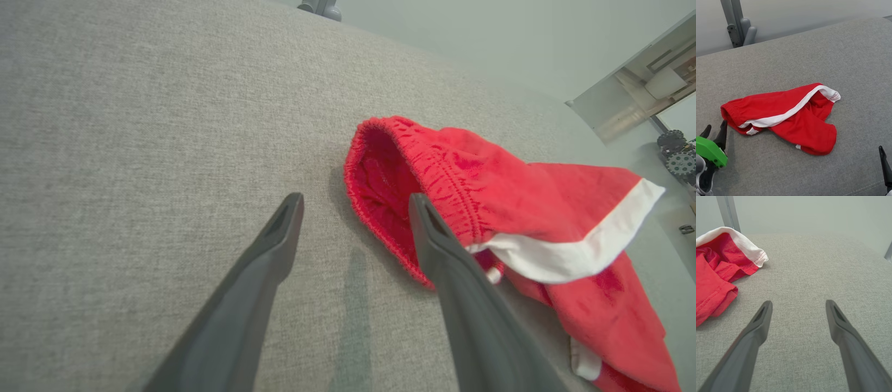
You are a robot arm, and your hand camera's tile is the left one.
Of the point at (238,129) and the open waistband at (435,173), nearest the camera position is the open waistband at (435,173).
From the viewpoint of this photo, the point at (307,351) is 11.0 cm away.
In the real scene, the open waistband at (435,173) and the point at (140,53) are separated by 17.2 cm, point to point.
